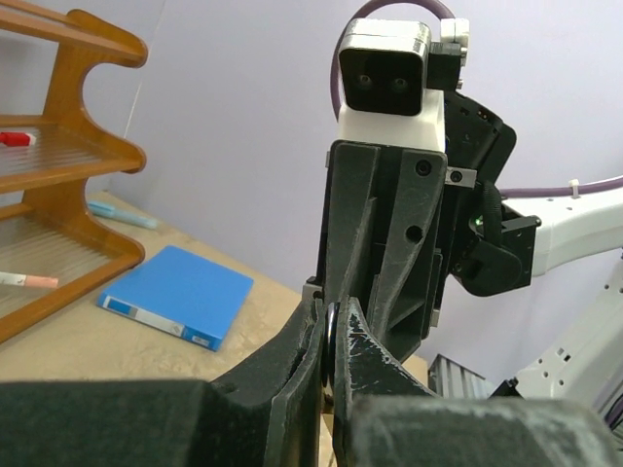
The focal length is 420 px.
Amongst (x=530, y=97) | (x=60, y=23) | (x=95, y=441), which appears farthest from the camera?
(x=530, y=97)

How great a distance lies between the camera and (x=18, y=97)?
603mm

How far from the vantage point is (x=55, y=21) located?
0.526 meters

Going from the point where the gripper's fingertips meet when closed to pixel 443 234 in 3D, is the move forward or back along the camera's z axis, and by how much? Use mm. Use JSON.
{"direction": "forward", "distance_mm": 70}

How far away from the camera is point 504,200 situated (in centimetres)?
34.6

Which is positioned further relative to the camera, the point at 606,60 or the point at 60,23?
the point at 606,60

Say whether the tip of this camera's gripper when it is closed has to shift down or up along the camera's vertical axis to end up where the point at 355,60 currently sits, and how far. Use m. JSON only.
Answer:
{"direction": "up", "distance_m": 0.109}

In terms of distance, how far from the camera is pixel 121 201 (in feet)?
2.767

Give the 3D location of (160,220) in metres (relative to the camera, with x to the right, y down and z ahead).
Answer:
(-0.289, -0.025, 0.837)

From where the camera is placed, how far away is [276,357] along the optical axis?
0.296 ft

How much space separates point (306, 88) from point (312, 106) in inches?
1.30

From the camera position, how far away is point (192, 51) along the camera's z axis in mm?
770

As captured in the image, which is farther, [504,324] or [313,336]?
[504,324]

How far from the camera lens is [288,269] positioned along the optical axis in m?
0.815

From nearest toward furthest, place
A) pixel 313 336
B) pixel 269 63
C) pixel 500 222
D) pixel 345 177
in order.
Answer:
pixel 313 336 < pixel 345 177 < pixel 500 222 < pixel 269 63

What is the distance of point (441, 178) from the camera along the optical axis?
0.631 feet

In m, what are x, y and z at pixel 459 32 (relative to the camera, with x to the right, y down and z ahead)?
(0.071, -0.097, 0.195)

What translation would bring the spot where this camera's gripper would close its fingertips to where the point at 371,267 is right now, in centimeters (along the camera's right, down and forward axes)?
(2.2, -1.0, 5.1)

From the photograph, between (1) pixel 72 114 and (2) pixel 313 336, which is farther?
(1) pixel 72 114

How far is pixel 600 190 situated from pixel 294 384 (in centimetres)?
37.5

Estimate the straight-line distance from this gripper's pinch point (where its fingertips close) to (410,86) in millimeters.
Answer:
119

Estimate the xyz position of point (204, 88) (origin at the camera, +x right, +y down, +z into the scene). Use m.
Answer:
(-0.191, -0.263, 0.780)

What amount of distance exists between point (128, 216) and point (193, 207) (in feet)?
0.379

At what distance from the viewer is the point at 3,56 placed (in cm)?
55.8

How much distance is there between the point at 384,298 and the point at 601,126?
2.185 feet

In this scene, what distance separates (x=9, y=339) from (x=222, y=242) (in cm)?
42.1

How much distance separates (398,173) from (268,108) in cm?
59.8
